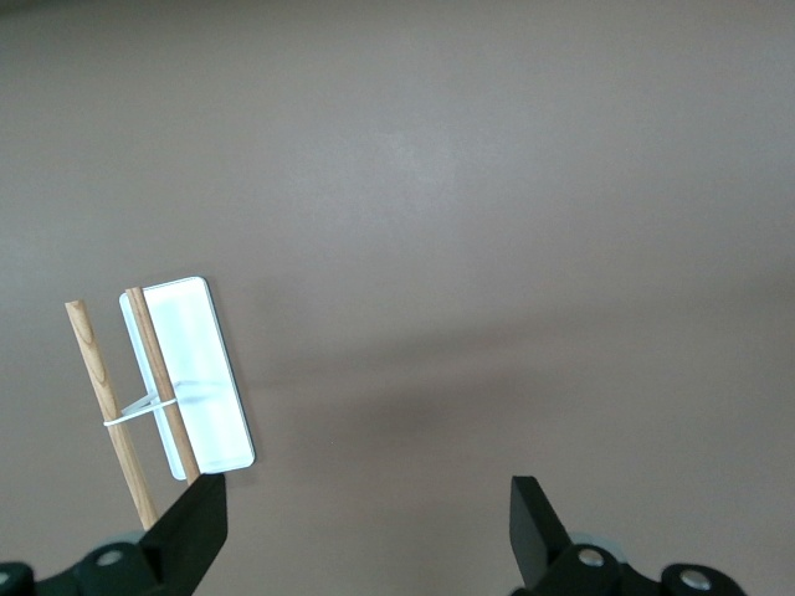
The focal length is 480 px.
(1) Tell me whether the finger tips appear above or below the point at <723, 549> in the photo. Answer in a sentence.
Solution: In the photo, the finger tips are above the point at <723, 549>.
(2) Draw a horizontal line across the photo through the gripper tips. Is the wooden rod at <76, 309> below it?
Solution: No.
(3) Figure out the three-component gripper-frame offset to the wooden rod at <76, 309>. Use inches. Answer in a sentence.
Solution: To land the fingertips on the wooden rod at <76, 309>, translate the gripper 11.4in to the left, 1.3in up and 11.0in forward.
